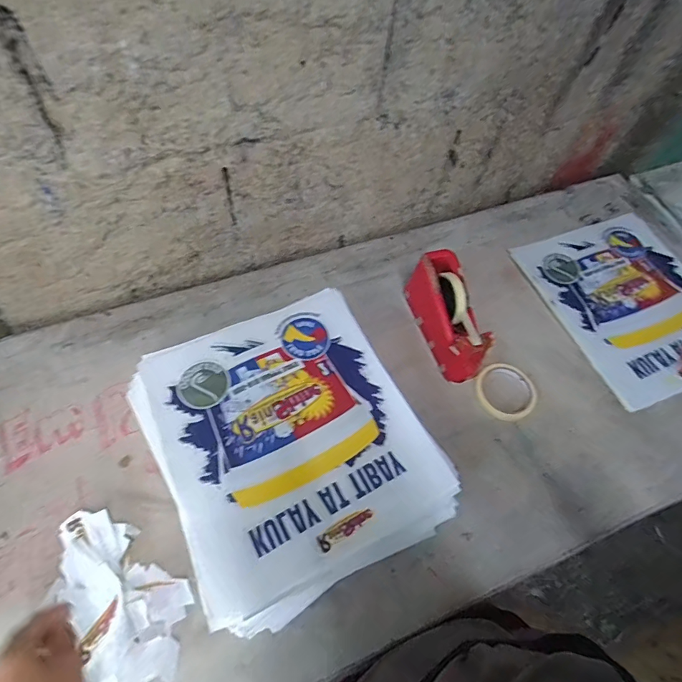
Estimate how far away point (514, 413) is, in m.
0.677
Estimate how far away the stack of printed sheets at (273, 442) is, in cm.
60.5
